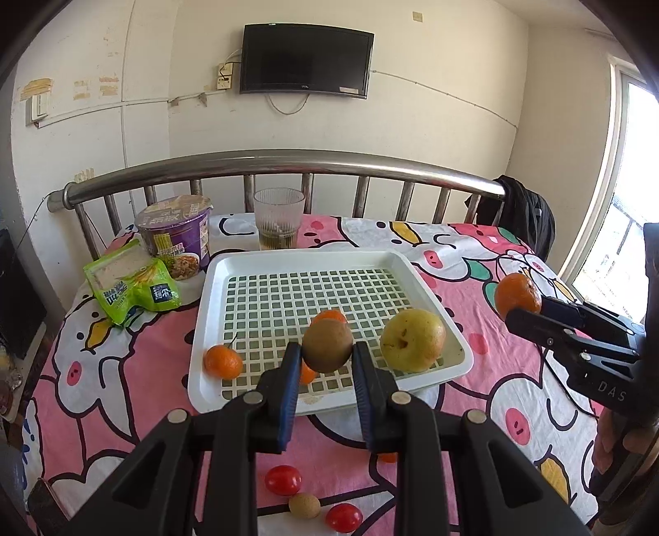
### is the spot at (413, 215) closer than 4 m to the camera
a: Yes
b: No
a

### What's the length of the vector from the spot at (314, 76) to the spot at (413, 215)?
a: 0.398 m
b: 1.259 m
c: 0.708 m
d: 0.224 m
b

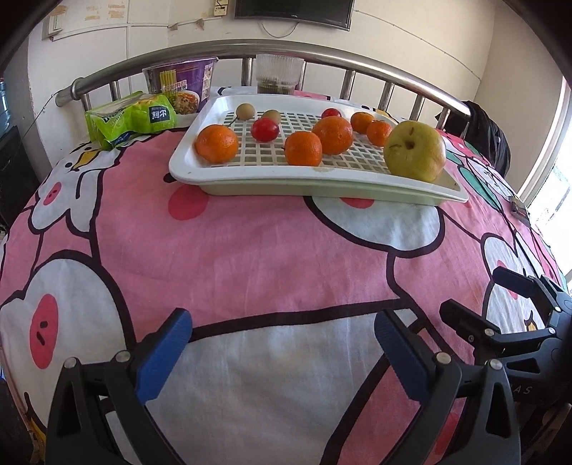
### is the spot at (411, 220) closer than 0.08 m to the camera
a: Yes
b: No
b

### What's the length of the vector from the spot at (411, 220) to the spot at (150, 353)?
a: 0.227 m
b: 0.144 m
a

